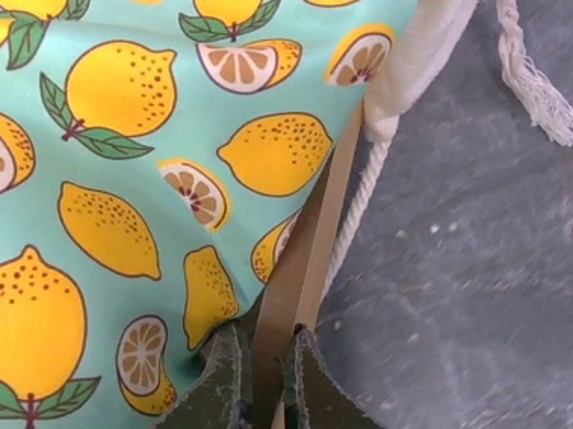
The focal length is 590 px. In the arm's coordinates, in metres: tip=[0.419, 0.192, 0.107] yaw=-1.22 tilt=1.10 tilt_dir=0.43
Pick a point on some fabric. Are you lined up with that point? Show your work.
Fabric: at (71, 114)
Where the gripper would land if it went straight down: (271, 342)
Offset right in the picture ≈ -0.046 m
Offset up in the picture ≈ 0.055 m
Picture right, in the arm's axes = (cos(yaw), sin(yaw)) = (cos(-1.22), sin(-1.22)) = (0.344, -0.939)
Picture up, in the arm's axes = (-sin(yaw), cos(yaw)) = (0.939, 0.344)
Move = offset right × picture right + offset up × picture up = -0.046 × (0.344, -0.939) + 0.055 × (0.939, 0.344) = (0.036, 0.062) m
Goal = tip + move = (0.419, 0.192) + (0.036, 0.062) = (0.455, 0.254) m
Length of the move = √(0.036² + 0.062²) = 0.072 m
Lined up (within 0.02 m)? 0.072 ≥ 0.02, so no
